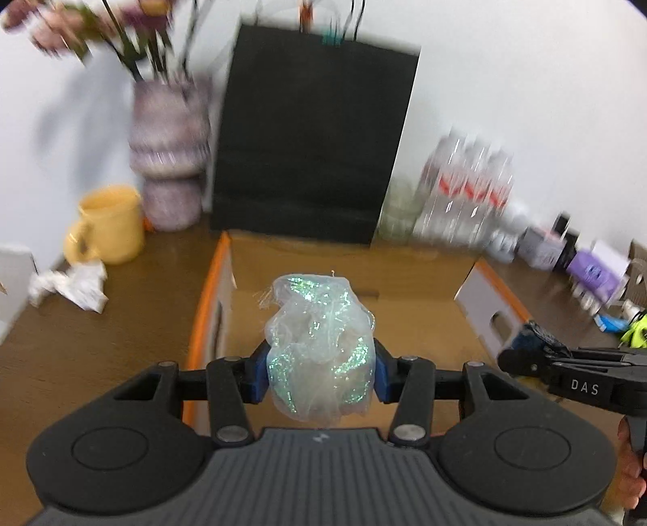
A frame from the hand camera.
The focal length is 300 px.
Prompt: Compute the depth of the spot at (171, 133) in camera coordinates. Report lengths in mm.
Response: approx. 348 mm

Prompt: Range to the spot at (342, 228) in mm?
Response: approx. 466 mm

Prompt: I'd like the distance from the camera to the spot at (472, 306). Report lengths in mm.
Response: approx. 369 mm

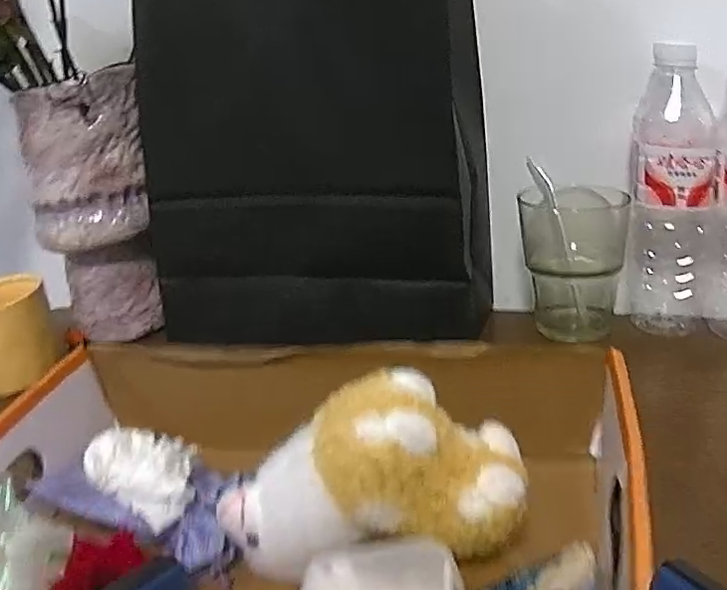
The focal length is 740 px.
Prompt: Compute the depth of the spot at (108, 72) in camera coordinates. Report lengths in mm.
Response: approx. 575 mm

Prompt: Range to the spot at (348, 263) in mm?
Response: approx. 543 mm

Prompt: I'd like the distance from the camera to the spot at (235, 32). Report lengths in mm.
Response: approx. 516 mm

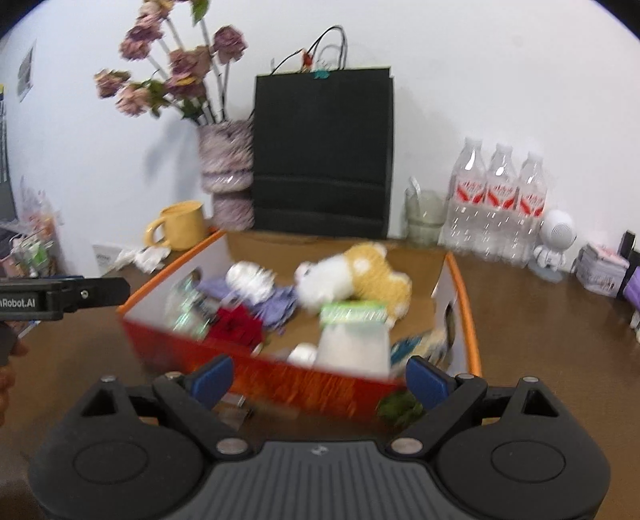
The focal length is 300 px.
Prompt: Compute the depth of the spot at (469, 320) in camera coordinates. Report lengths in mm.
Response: approx. 241 mm

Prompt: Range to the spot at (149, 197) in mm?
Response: approx. 803 mm

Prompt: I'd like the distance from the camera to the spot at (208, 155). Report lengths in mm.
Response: approx. 526 mm

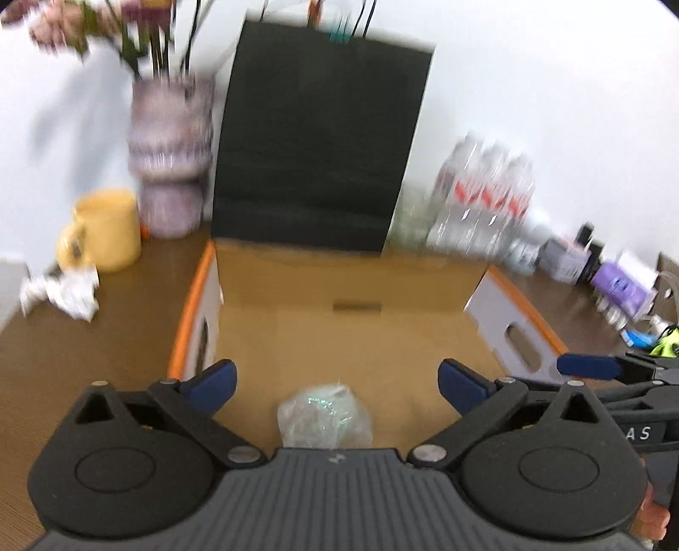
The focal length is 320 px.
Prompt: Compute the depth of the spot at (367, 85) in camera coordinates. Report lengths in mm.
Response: approx. 353 mm

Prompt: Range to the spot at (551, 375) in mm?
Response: approx. 258 mm

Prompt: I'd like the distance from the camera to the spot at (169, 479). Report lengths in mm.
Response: approx. 46 mm

